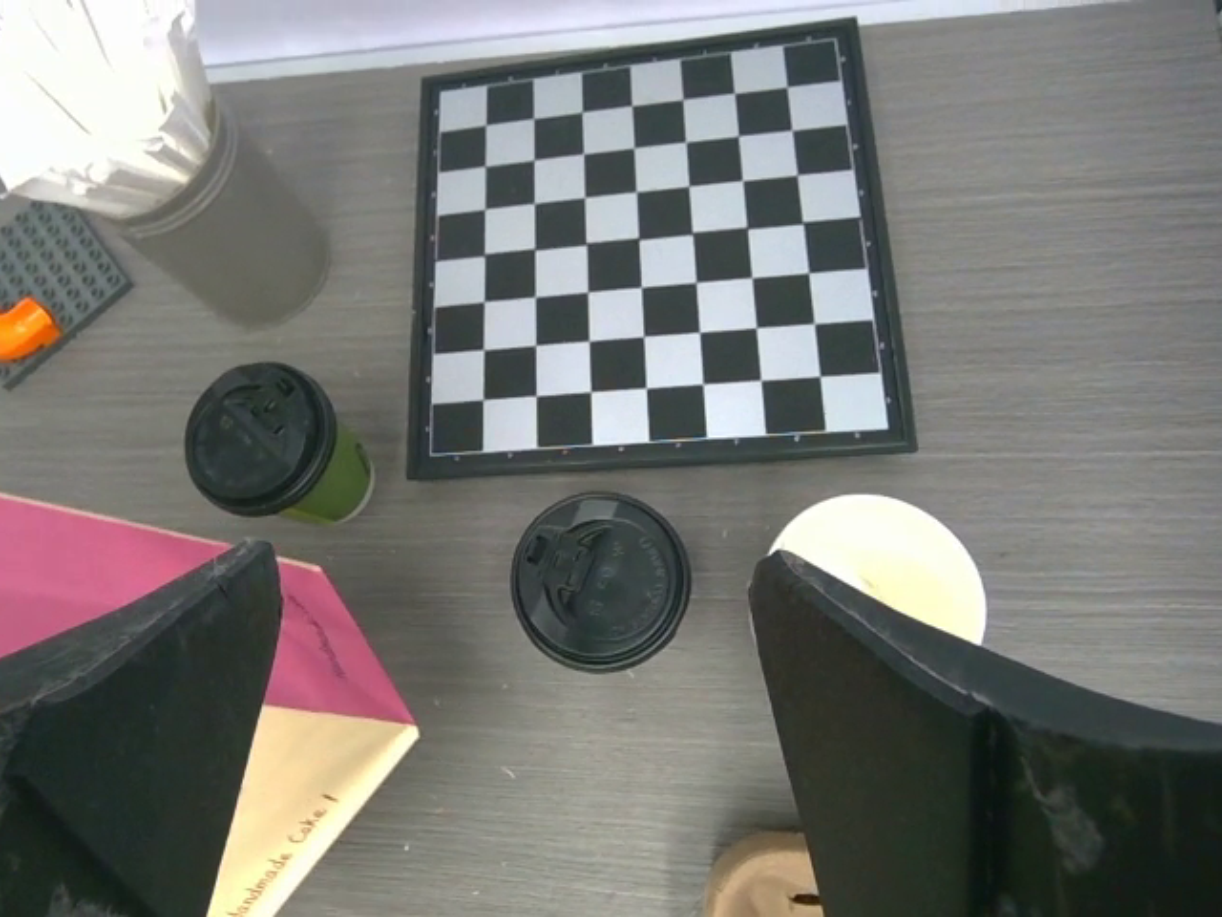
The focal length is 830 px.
1. Give your best guess for how wide the black lid at (598,562) is. [millimeters] Just the number.
85
2. Which lies at the greater depth: the black lid at (598,562) or the white paper cup at (863,533)?
black lid
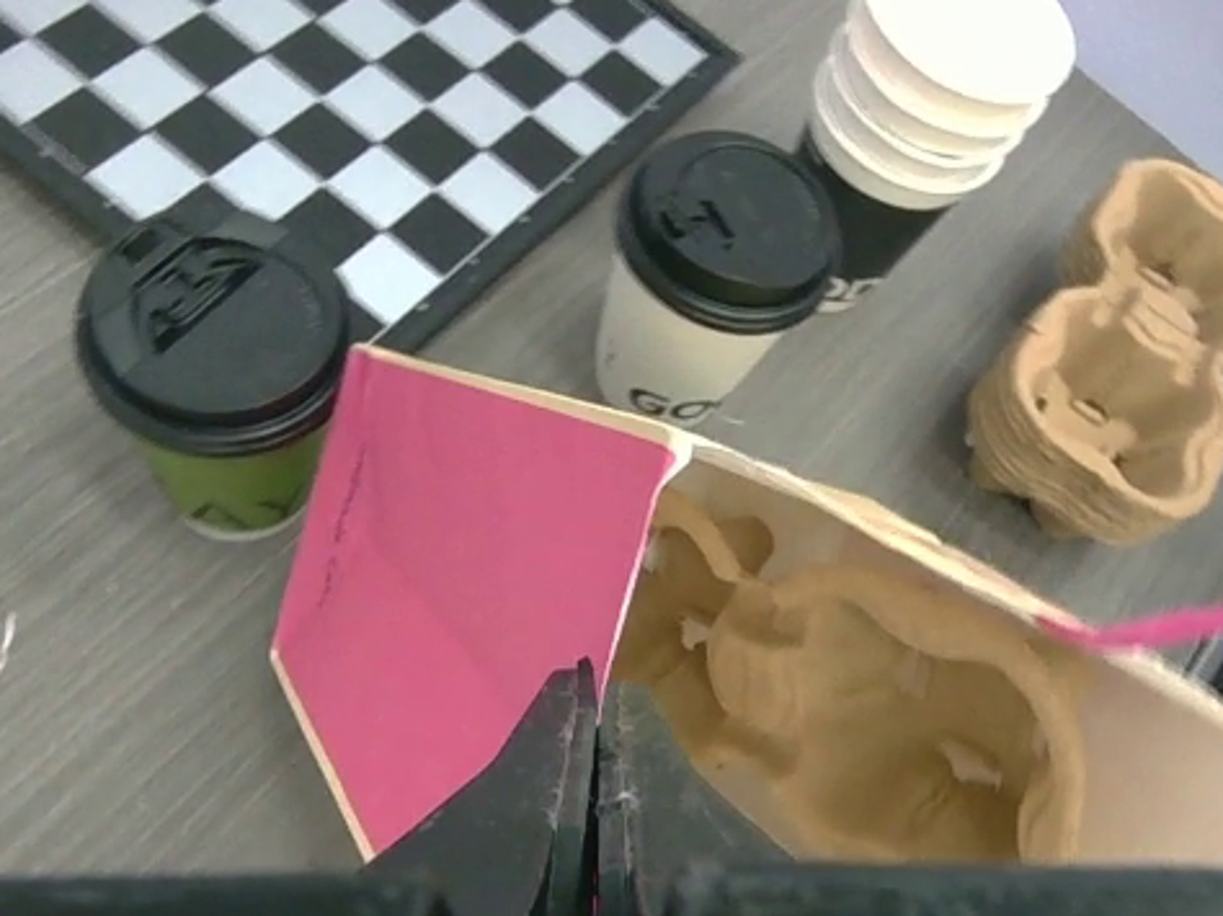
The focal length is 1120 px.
3. Give your best guess for how wide the black plastic lid at (212,305) is. [millimeters] Just the number.
81
